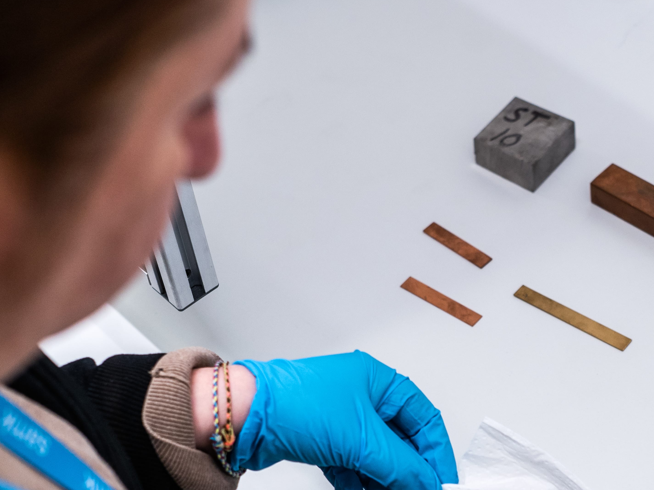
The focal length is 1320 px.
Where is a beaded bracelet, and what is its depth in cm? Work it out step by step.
Pixel: (226, 428)
Opposite edges: (219, 361), (226, 474)
Apparent size = √((226 - 219)² + (474 - 361)²) = 113 px
True size ≈ 6.4 cm
Distance = focal length · true size / apparent size = 1320 · 6.4 / 113 = 74.8 cm
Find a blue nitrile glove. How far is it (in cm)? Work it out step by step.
Pixel: (347, 427)
Opposite edges: (236, 363), (454, 468)
Apparent size = √((454 - 236)² + (468 - 363)²) = 242 px
True size ≈ 14.5 cm
Distance = focal length · true size / apparent size = 1320 · 14.5 / 242 = 79.1 cm
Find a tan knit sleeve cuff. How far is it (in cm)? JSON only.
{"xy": [180, 426], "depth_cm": 72.6}
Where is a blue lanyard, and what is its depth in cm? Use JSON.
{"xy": [76, 484], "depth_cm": 56.4}
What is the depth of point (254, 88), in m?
1.097
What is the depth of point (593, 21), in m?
1.125
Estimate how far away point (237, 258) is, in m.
0.987
